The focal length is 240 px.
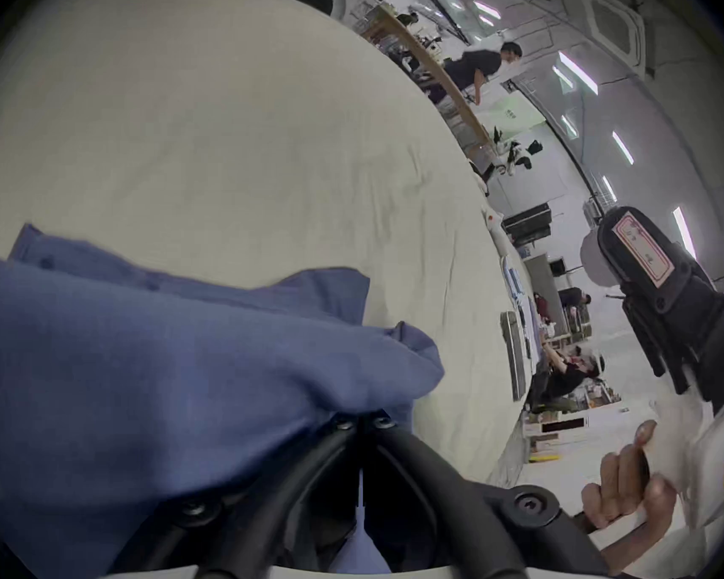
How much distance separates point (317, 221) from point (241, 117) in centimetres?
8.3

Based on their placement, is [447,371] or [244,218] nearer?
[244,218]

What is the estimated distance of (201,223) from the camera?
8.4 cm

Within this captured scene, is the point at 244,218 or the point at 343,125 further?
the point at 343,125

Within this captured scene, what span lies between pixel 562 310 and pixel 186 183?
364.9 cm

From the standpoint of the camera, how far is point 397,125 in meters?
0.30

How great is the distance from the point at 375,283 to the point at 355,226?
1.61 inches

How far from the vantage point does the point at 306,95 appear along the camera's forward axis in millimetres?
163

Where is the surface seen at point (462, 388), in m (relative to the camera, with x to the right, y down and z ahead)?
(0.098, 0.095, 0.208)

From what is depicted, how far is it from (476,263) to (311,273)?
0.32 metres

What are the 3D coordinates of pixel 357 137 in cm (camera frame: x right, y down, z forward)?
(-0.3, -14.3, 20.0)

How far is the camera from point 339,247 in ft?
0.47

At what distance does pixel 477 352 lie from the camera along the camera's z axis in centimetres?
25.9

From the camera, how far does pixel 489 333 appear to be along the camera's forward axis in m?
0.31

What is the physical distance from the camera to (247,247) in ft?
0.32

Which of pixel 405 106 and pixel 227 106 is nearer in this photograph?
pixel 227 106

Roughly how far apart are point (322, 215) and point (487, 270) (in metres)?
0.35

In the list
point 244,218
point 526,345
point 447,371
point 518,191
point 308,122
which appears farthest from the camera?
point 518,191

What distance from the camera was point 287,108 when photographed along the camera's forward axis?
0.463 feet

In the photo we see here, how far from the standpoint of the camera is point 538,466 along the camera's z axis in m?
2.38

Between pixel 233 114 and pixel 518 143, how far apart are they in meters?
4.36

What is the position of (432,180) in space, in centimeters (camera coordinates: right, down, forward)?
(10.0, -15.7, 31.4)

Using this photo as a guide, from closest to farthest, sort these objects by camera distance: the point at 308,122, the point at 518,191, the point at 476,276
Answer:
the point at 308,122 < the point at 476,276 < the point at 518,191
